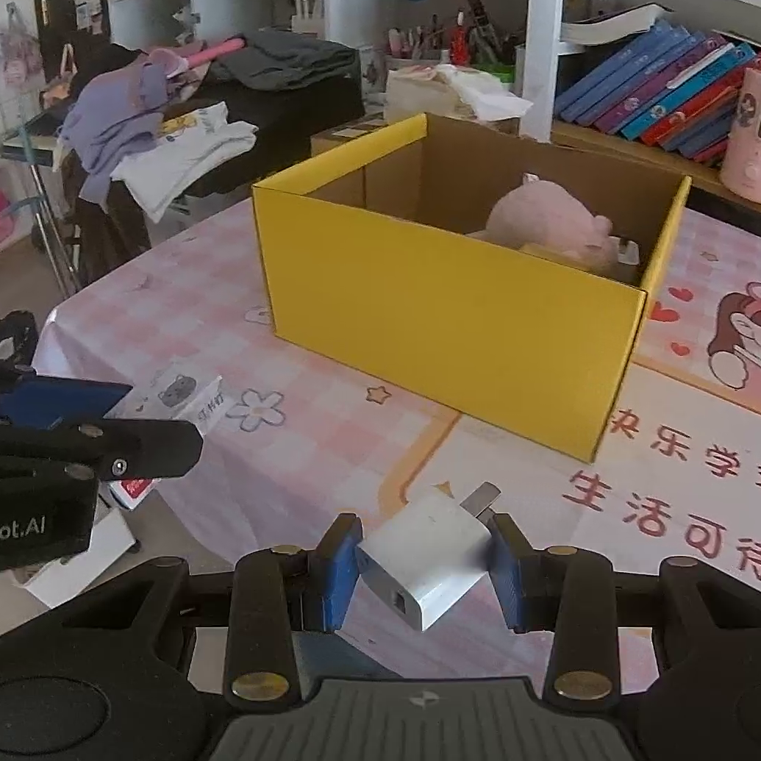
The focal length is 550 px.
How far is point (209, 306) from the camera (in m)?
0.423
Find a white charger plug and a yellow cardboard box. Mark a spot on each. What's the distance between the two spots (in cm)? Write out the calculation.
White charger plug: at (429, 558), depth ~ 12.6 cm
Yellow cardboard box: at (440, 319), depth ~ 30.3 cm
Gap in the image plane ~ 8.2 cm
Depth gap = 30.3 - 12.6 = 17.7 cm
Total distance = sqrt(gap in the image plane**2 + depth gap**2) = sqrt(8.2**2 + 17.7**2) = 19.5 cm
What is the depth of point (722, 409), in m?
0.351
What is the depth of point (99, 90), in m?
0.708
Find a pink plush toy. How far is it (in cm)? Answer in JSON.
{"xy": [546, 223], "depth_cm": 36.5}
